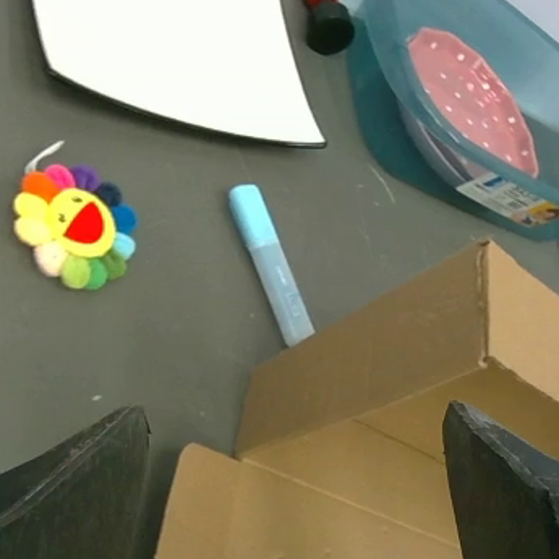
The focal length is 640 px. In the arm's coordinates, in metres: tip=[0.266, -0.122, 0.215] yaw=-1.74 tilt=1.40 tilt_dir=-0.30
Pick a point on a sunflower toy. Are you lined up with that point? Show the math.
Sunflower toy: at (76, 224)
Spot straight below the gripper: (40, 542)
Offset right in the picture ≈ -0.017 m, after correcting for the viewing angle (in raw pixels, the point is right of the landing spot)
Offset up in the picture ≈ 0.161 m
Picture right, in the arm's axes = (cos(yaw), sin(yaw)) = (cos(-1.74), sin(-1.74)) = (-0.168, -0.986)
Picture up, in the arm's axes = (-sin(yaw), cos(yaw)) = (0.986, -0.168)
Move = offset right · picture right + offset up · picture up = -0.017 · (-0.168, -0.986) + 0.161 · (0.986, -0.168) = (0.162, -0.010) m
Goal = tip + move = (0.266, -0.122) + (0.162, -0.010) = (0.428, -0.132) m
Length of the move = √(0.162² + (-0.010)²) = 0.162 m
Lined up (within 0.02 m)? 0.162 ≥ 0.02, so no
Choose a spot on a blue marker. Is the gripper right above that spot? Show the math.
Blue marker: at (250, 208)
Spot straight below the gripper: (40, 542)
Offset right in the picture ≈ 0.091 m
Offset up in the picture ≈ 0.225 m
Picture right, in the arm's axes = (cos(yaw), sin(yaw)) = (cos(-1.74), sin(-1.74)) = (-0.168, -0.986)
Picture up, in the arm's axes = (-sin(yaw), cos(yaw)) = (0.986, -0.168)
Move = offset right · picture right + offset up · picture up = 0.091 · (-0.168, -0.986) + 0.225 · (0.986, -0.168) = (0.207, -0.128) m
Goal = tip + move = (0.266, -0.122) + (0.207, -0.128) = (0.473, -0.250) m
Length of the move = √(0.207² + (-0.128)²) = 0.243 m
Lined up (within 0.02 m)? 0.243 ≥ 0.02, so no
